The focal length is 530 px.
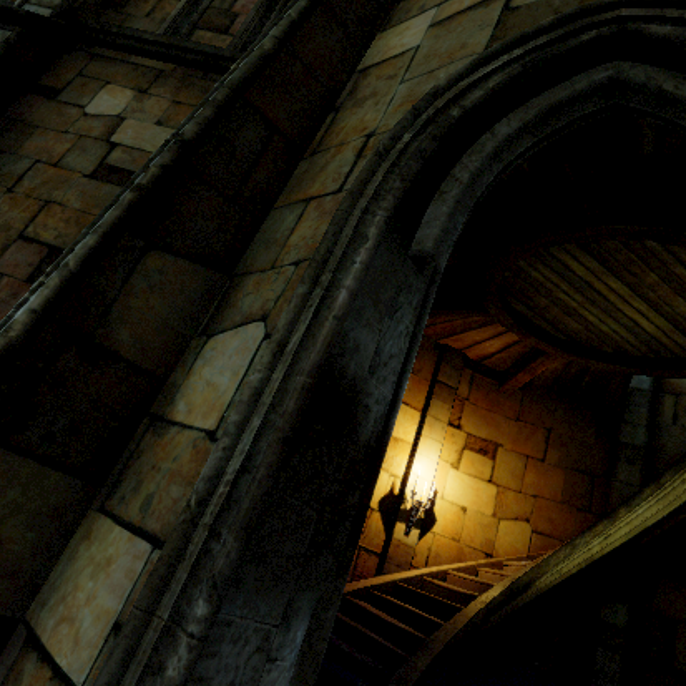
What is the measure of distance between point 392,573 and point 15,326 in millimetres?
8499

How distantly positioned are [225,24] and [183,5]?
2.20 feet

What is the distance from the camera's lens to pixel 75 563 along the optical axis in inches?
87.5

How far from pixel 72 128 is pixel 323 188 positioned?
13.8 feet

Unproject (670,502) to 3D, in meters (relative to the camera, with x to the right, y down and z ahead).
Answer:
(4.29, 2.03, 7.28)

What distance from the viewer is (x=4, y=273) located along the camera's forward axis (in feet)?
15.4

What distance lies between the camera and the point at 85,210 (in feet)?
16.4

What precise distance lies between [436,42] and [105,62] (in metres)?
4.80

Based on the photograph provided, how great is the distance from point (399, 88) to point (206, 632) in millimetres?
2762

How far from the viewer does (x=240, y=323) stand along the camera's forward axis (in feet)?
8.25

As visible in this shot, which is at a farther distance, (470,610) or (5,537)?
(470,610)

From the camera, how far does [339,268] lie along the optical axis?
87.1 inches

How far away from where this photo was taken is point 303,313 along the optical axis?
2143mm

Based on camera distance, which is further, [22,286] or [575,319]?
[575,319]

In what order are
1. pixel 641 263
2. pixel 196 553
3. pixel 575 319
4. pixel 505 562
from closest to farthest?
pixel 196 553
pixel 641 263
pixel 575 319
pixel 505 562

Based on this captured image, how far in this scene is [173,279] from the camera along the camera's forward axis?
2640 mm

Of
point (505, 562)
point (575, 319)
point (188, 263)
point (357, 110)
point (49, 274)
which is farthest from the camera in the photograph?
point (505, 562)

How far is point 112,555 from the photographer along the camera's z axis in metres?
2.11

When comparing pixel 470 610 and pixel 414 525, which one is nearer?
pixel 470 610

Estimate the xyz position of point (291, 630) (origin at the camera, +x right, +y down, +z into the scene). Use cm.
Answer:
(-18, 100, 201)

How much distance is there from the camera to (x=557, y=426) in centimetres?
1065

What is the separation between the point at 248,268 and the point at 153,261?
18.9 inches

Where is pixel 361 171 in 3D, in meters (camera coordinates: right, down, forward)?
(0.09, -0.81, 2.41)
